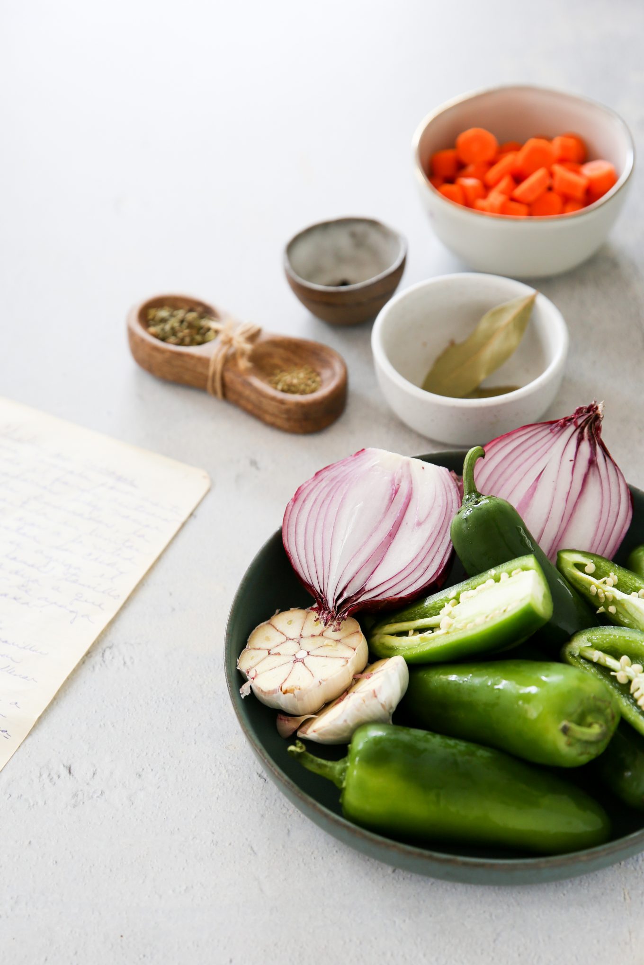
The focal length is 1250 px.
<question>Tell me how wide the green jalapeño pepper @ (x=457, y=793) is. Roughly is fine.</question>
<answer>~3 centimetres</answer>
<question>Would you mind estimating how wide the small brown ceramic bowl @ (x=344, y=268) is? Roughly is fine.</question>
<answer>~6 centimetres</answer>
<question>How wide is the white ceramic bowl @ (x=525, y=233), so I know how far to open the claw? Roughly is fine.</question>
<answer>~10 centimetres</answer>
<question>how long the wooden double spice spoon @ (x=243, y=366) in real life
Roughly is fine.</question>
<answer>~11 centimetres</answer>
<question>Along its longest axis, how long is the green jalapeño pepper @ (x=457, y=793)? Roughly is fine.</question>
<answer>~10 centimetres</answer>
<question>How wide is the red onion half with stem @ (x=371, y=530), for grasping purposes? Roughly is fine.</question>
<answer>~7 centimetres</answer>
